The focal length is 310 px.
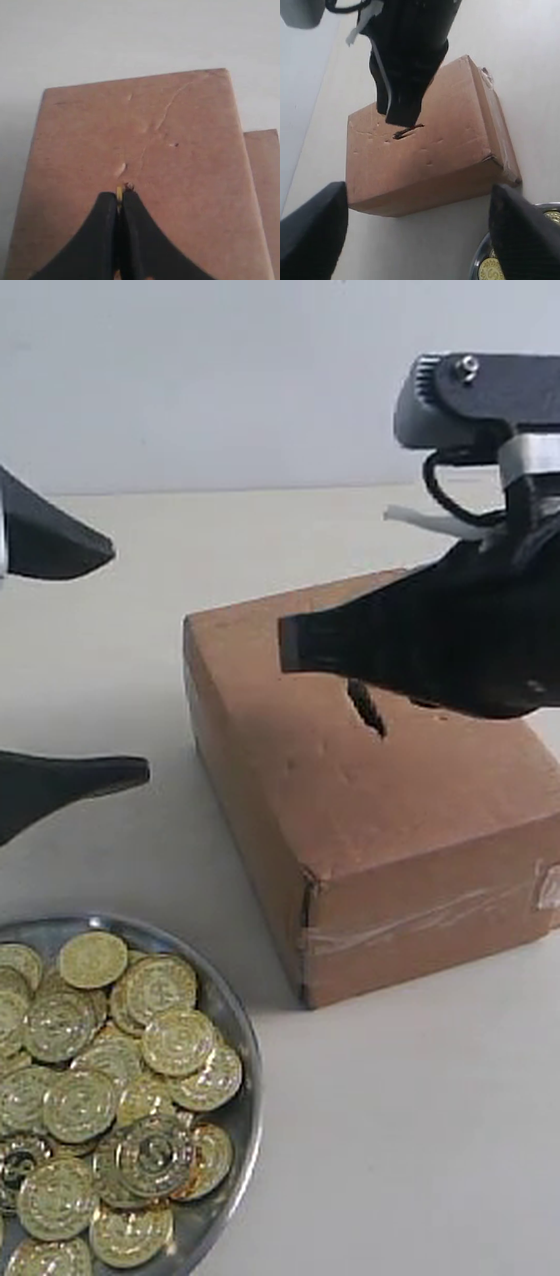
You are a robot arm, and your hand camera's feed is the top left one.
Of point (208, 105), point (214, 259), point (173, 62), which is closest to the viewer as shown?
point (214, 259)

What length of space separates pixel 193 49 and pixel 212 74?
0.540ft

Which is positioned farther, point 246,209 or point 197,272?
point 246,209

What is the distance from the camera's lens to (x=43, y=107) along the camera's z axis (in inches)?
8.53

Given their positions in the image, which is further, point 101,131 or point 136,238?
point 101,131

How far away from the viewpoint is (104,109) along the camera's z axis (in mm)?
206

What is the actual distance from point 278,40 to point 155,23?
14.3 cm

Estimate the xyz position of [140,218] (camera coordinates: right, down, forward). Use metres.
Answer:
(0.000, 0.024, 0.095)

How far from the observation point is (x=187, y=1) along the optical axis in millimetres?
399

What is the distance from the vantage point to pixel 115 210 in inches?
3.96

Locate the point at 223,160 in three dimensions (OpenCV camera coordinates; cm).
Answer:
(4.6, 1.2, 17.6)

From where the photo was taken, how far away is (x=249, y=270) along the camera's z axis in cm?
14.8

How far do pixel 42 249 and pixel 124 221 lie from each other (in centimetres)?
8.9

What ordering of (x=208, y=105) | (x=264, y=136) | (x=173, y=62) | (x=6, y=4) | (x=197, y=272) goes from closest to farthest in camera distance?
1. (x=197, y=272)
2. (x=208, y=105)
3. (x=264, y=136)
4. (x=173, y=62)
5. (x=6, y=4)

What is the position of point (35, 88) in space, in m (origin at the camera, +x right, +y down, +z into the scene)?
(-0.128, -0.063, 0.370)

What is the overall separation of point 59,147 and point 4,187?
0.498 ft

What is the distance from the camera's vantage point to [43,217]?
17.1 centimetres

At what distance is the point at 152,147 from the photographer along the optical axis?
18.5 cm

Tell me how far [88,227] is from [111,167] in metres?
0.094

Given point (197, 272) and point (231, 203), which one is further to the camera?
point (231, 203)

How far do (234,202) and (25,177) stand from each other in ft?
0.396

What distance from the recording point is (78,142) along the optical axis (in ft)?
0.639

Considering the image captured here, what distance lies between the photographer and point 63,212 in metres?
0.171
